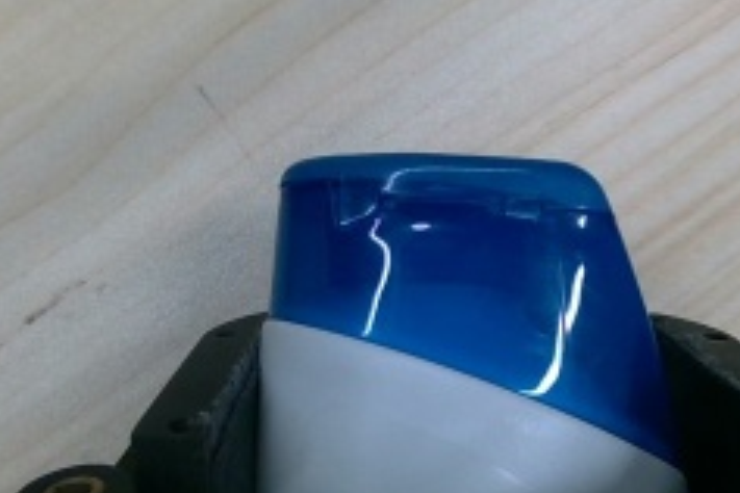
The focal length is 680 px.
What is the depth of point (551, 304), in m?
0.072
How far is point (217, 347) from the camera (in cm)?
8.6
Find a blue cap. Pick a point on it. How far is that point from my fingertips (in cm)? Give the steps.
Where the fingertips would meet: pixel (464, 357), depth ≈ 11.2 cm
Blue cap: pixel (451, 257), depth ≈ 7.1 cm
Ahead = object depth - fingertip depth = 7.1 - 11.2 = -4.1 cm
Right of the fingertips ≈ -0.5 cm
Down from the fingertips ≈ -1.3 cm
Straight-line distance = √(ahead² + right² + down²) = √((-4.1)² + (-0.5)² + (-1.3)²) = 4.3 cm
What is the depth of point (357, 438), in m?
0.070
